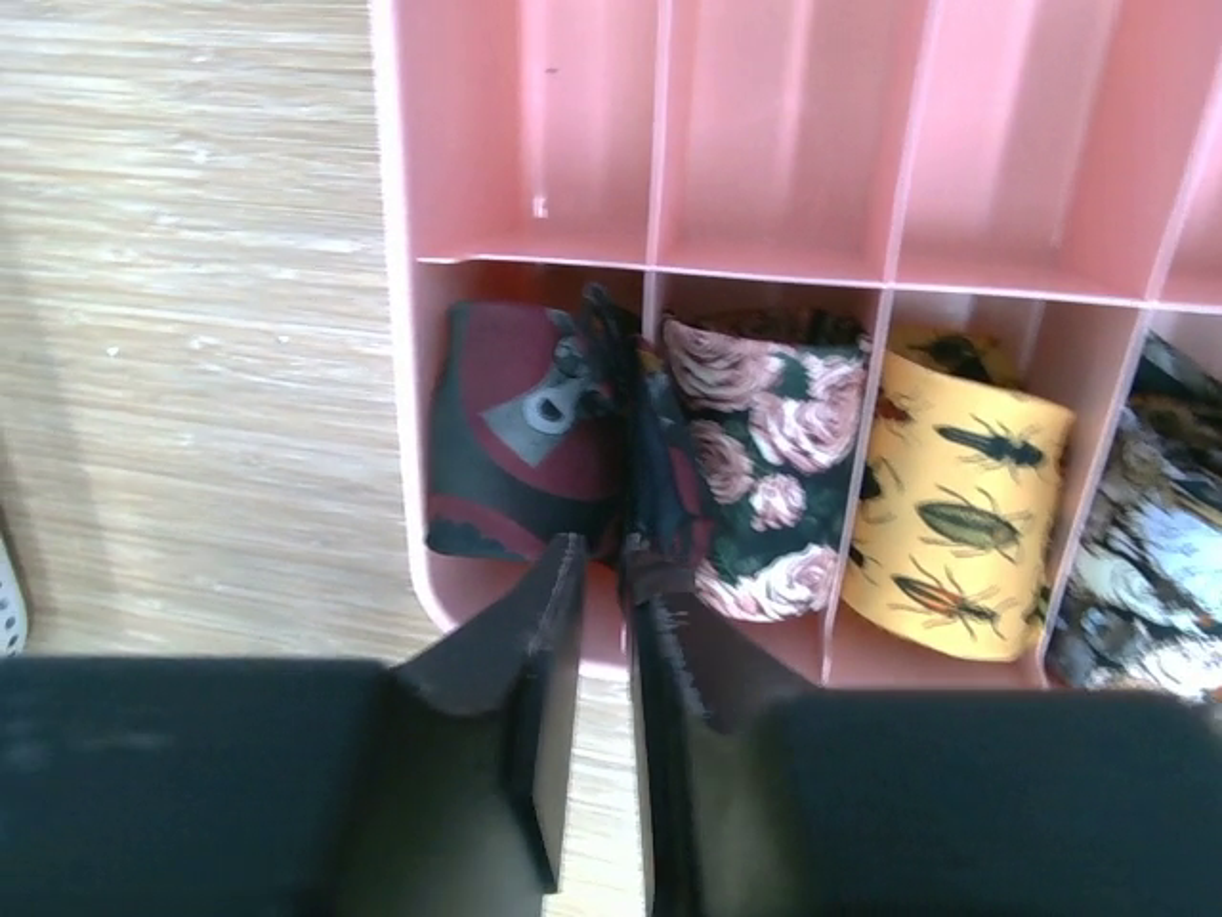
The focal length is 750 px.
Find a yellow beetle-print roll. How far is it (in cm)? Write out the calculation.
Position in the image: (961, 488)
Edges: (935, 649), (982, 382)
Size in pixels = √((982 − 935)² + (649 − 382)²) = 271 px
Real size ≈ 7.2 cm
Distance from the camera = focal length × real size ÷ size in pixels = 750 × 7.2 ÷ 271 = 19.9 cm
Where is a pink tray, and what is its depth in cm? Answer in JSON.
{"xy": [999, 167], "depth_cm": 22.7}
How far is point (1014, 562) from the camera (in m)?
0.19
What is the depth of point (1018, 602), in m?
0.20
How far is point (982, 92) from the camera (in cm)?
22.0
